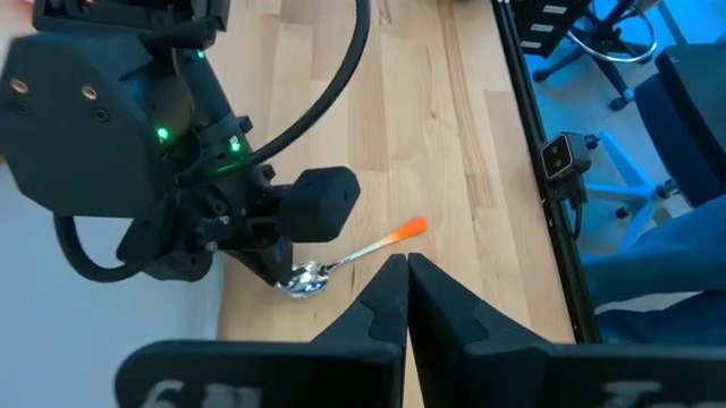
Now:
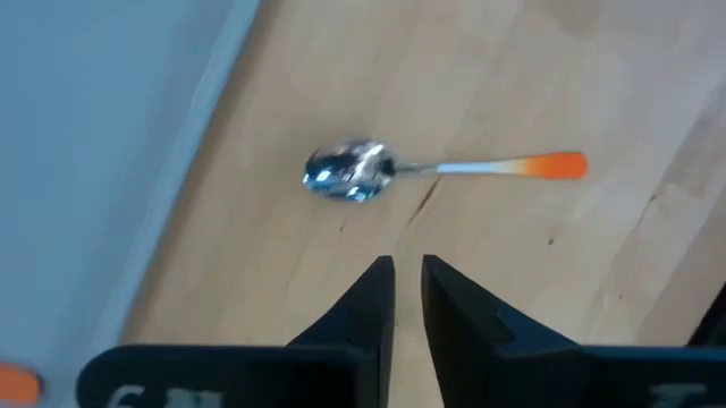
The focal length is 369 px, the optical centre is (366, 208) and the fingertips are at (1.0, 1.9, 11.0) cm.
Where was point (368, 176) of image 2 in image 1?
[313, 277]
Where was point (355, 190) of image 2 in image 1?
[310, 286]
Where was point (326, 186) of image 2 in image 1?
[293, 287]
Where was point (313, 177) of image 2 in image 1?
[285, 287]
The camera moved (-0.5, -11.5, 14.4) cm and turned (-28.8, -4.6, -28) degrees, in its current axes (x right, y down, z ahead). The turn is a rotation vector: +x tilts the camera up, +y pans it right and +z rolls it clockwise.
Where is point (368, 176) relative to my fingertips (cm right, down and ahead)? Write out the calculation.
Same point in image 1: (313, 277)
Lens distortion: small
Without the rotation = (313, 277) rotated by (28.8, 4.6, 28) degrees = (360, 67)
Disparity in y = 67 − 176 = -109 px
Pixels from centre = 67 − 208 = -141 px
Depth = (focal length × move down − pixels from centre × move ahead) / disparity = (369 × (-11.5) − (-141) × 14.4) / (-109) = (-4243.5 − (-2030.4)) / (-109) = -2213.1 / (-109) = 20.3 cm
Right of the camera = (x − centre x) × depth / focal length = (368 − 366) × 20.3 / 369 = 0.1 cm
Down from the camera = (y − centre y) × depth / focal length = (176 − 208) × 20.3 / 369 = -1.8 cm
Offset = (right, down, depth) − fingertips = (0.1, -1.8, 20.3) − (1.0, 1.9, 11.0) = (-0.9, -3.7, 9.3) cm
Would the fingertips close on that exact spot? no
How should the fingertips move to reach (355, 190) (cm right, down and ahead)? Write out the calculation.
Same point in image 1: (310, 286)
Lens distortion: small
Without the rotation = (310, 286) rotated by (28.8, 4.6, 28) degrees = (353, 74)
Disparity in y = 74 − 190 = -116 px
Pixels from centre = 74 − 208 = -134 px
Depth = (focal length × move down − pixels from centre × move ahead) / disparity = (369 × (-11.5) − (-134) × 14.4) / (-116) = (-4243.5 − (-1929.6)) / (-116) = -2313.9 / (-116) = 19.9 cm
Right of the camera = (x − centre x) × depth / focal length = (355 − 366) × 19.9 / 369 = -0.6 cm
Down from the camera = (y − centre y) × depth / focal length = (190 − 208) × 19.9 / 369 = -1.0 cm
Offset = (right, down, depth) − fingertips = (-0.6, -1.0, 19.9) − (1.0, 1.9, 11.0) = (-1.6, -2.9, 8.9) cm
Would the fingertips close on that exact spot? no
